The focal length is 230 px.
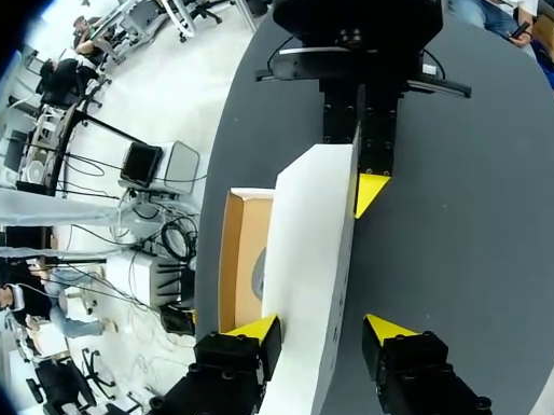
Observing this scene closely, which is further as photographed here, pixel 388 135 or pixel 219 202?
pixel 219 202

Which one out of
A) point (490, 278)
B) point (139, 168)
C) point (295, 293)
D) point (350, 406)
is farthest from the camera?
point (139, 168)

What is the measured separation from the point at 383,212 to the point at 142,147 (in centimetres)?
110.9

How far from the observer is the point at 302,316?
10.5 centimetres

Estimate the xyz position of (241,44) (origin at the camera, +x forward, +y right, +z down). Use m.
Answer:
(1.373, -0.322, -1.217)

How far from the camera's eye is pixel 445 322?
20.2 cm

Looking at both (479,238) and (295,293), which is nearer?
(295,293)

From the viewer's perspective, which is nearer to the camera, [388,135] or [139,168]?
[388,135]

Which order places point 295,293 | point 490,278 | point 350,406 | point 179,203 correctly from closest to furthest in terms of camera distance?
point 295,293, point 490,278, point 350,406, point 179,203

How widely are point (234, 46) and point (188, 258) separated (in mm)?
1493

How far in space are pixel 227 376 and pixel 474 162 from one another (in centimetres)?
35.1

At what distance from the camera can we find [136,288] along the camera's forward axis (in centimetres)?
89.5

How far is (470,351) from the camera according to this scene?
17.9cm

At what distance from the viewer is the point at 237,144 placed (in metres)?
0.319

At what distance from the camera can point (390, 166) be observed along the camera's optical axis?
12.2 centimetres

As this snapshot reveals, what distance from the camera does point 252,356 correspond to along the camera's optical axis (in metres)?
0.067

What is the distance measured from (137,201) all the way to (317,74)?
1.176m

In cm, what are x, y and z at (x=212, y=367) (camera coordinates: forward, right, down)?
(6.7, -2.7, 5.8)

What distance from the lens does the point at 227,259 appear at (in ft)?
0.886

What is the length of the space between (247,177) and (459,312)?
13.40 inches

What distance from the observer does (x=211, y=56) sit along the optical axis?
56.73 inches

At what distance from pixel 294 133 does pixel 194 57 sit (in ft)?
6.030

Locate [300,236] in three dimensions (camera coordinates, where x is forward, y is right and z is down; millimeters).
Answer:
(111, 11, 14)
